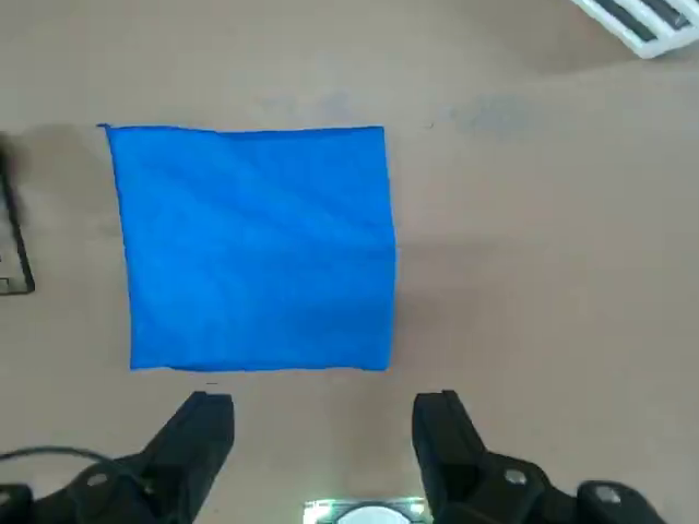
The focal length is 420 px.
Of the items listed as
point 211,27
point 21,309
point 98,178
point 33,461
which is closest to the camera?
point 211,27

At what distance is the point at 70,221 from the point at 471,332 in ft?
1.974

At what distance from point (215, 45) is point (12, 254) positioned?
1.359ft

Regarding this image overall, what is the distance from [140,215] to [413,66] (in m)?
0.424

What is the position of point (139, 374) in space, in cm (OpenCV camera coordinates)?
(-32.9, 16.7, 64.7)

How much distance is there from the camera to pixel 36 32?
538 mm

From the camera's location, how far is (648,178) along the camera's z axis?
1.916ft

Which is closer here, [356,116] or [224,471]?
[356,116]

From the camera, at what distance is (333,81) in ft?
1.816

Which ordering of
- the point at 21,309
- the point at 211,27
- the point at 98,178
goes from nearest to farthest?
the point at 211,27, the point at 98,178, the point at 21,309

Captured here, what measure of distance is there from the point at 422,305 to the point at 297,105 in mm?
329

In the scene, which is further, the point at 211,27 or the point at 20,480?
the point at 20,480

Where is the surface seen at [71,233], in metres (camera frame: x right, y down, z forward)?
(-0.401, -0.048, 0.597)

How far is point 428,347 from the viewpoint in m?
0.639

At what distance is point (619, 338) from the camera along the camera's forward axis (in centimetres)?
63.8

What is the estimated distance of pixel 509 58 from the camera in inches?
21.60

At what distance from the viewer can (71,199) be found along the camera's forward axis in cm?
58.7

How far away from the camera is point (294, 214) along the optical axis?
0.584 meters

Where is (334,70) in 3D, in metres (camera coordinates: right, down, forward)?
(-0.024, -0.257, 0.550)

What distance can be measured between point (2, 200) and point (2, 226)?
0.038m

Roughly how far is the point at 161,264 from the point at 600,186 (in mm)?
630

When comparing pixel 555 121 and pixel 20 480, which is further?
pixel 20 480

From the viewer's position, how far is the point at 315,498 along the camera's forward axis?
70.0 centimetres
